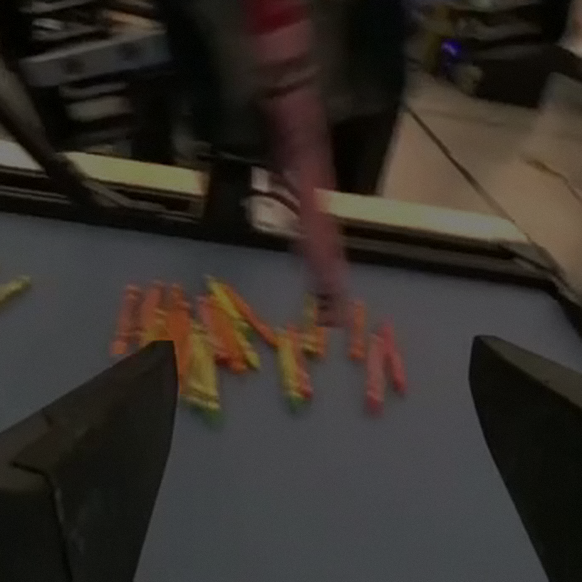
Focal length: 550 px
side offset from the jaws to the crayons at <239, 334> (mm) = left: 37
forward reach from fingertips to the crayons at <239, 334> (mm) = 297
